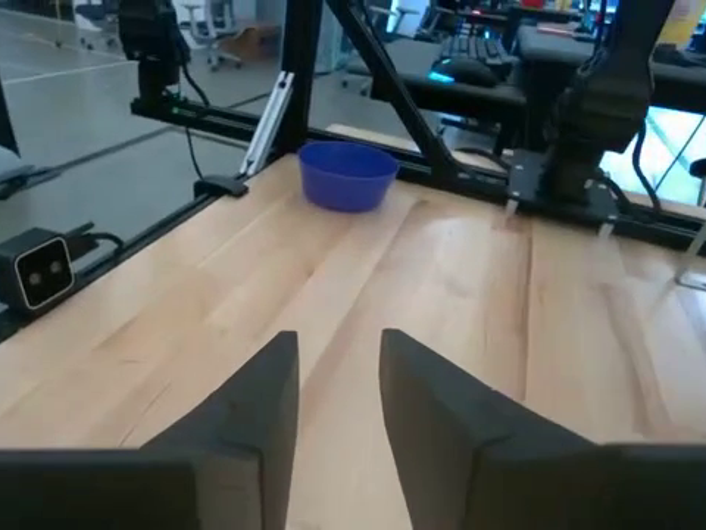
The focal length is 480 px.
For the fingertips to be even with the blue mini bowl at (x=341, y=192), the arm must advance 430 millimetres.
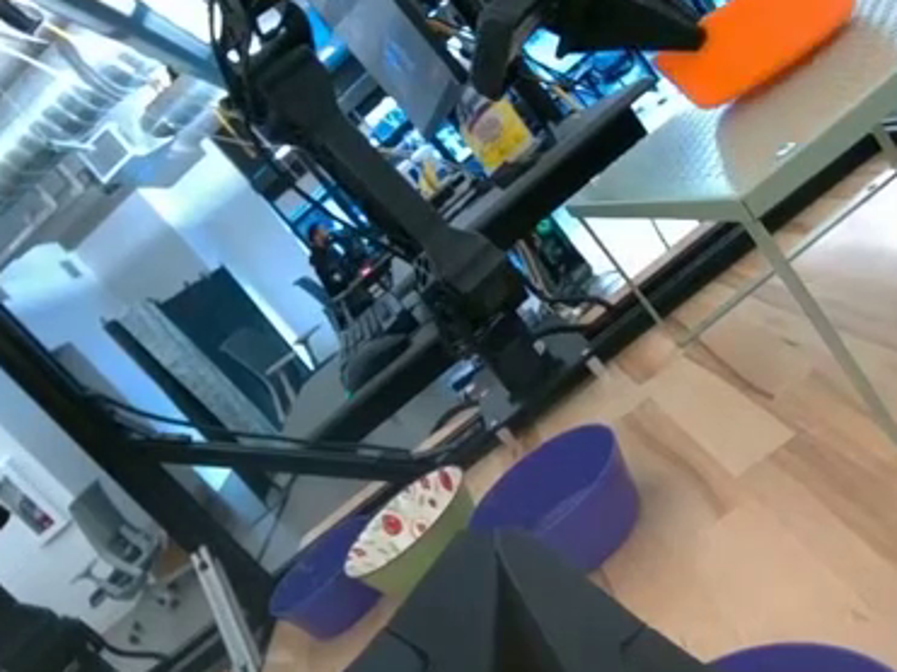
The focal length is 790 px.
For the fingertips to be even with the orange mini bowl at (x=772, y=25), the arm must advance 380 millimetres.
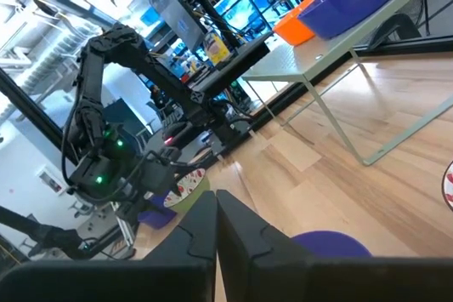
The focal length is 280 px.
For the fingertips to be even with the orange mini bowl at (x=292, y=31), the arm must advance 405 millimetres.
